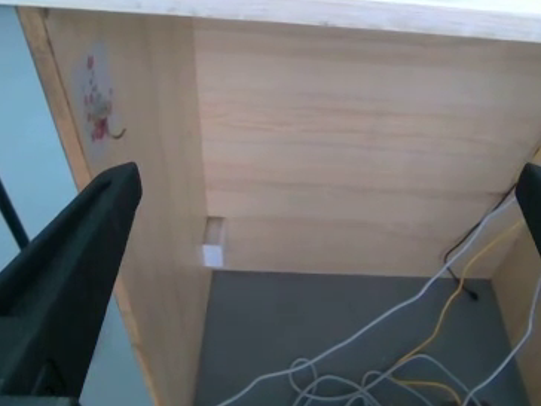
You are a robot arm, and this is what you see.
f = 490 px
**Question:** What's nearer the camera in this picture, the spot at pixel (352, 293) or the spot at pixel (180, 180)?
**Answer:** Going with the spot at pixel (180, 180).

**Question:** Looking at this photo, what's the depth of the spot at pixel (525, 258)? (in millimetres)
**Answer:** Roughly 1138 mm from the viewpoint.

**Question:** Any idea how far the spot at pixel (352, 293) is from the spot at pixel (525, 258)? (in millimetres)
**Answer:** ~417 mm

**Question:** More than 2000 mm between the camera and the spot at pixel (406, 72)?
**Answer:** No.

